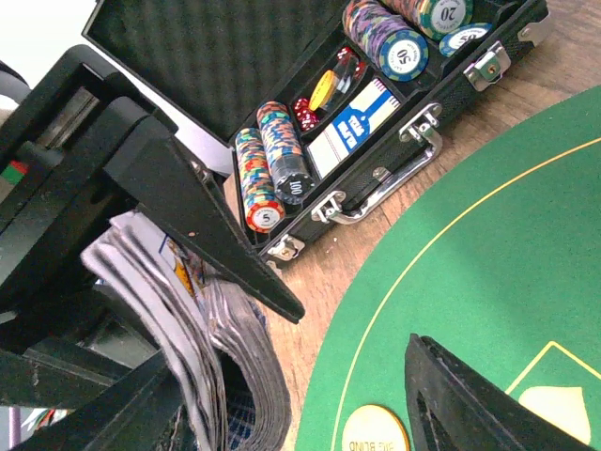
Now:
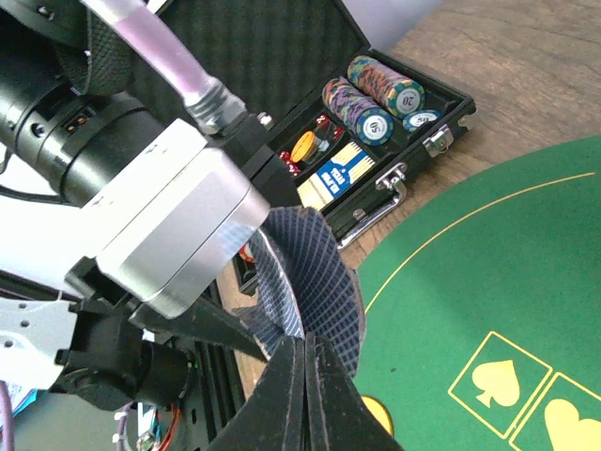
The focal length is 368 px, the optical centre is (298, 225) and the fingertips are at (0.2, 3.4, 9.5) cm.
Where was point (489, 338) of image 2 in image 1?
[548, 351]
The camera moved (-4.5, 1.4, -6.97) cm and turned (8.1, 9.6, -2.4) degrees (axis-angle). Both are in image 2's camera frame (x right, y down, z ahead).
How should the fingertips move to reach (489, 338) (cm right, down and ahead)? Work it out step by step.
Same point in image 1: (548, 351)
Lens distortion: small
Corrected for the turn = (548, 351) rotated by (-8.1, -9.6, 2.4) degrees = (472, 406)
Parallax in y = 406 − 338 = 68 px
Pixels from centre = 406 − 225 = 181 px
Depth = (focal length × move down − pixels from centre × move ahead) ÷ parallax = (368 × 1.4 − 181 × (-6.97)) ÷ 68 = (515.2 − (-1261.57)) ÷ 68 = 1776.77 ÷ 68 = 26.1 cm
Right of the camera ≈ 13.7 cm
Down from the camera ≈ 8.2 cm
From the fingertips = (right, down, depth) − fingertips = (13.7, 8.2, 26.1) − (0.2, 3.4, 9.5) = (13.5, 4.8, 16.6) cm
Between the fingers? no
